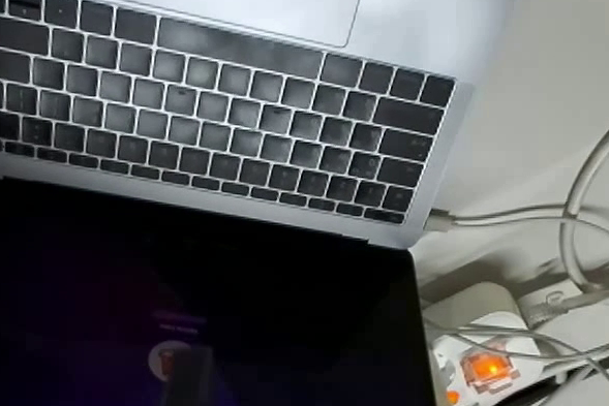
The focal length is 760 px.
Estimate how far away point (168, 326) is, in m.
0.426
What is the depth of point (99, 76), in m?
0.434
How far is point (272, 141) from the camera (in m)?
0.462
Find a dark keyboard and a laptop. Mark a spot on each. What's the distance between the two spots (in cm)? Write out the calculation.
Dark keyboard: at (133, 93), depth ≈ 44.0 cm
Laptop: at (212, 65), depth ≈ 43.3 cm
Difference in the image plane ≈ 4.8 cm
Depth difference = 44.0 - 43.3 = 0.7 cm
Straight-line distance = sqrt(difference in the image plane^2 + depth difference^2) = sqrt(4.8^2 + 0.7^2) = 4.9 cm
